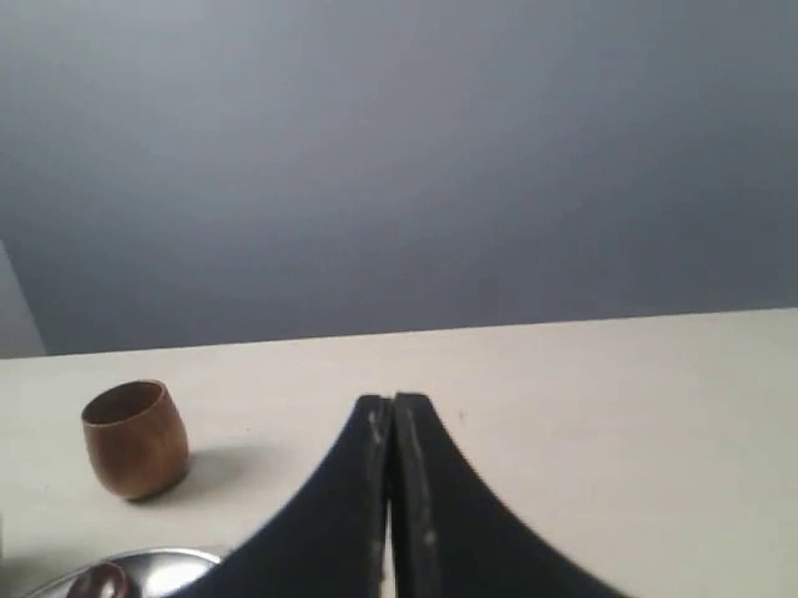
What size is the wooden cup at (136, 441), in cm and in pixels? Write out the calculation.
True span ≈ 9.5 cm
Opposite edges: (118, 386), (154, 493)
Span in pixels = √((154 - 118)² + (493 - 386)²) = 113 px
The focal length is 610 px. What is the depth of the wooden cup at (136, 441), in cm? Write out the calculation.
Distance from the camera = focal length × true span / span in pixels = 610 × 9.5 / 113 = 51.3 cm
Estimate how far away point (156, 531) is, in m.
0.466
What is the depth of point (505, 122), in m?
0.805
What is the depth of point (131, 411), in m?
0.528
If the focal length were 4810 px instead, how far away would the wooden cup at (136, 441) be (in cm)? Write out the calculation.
Distance from the camera = focal length × true span / span in pixels = 4810 × 9.5 / 113 = 404.4 cm
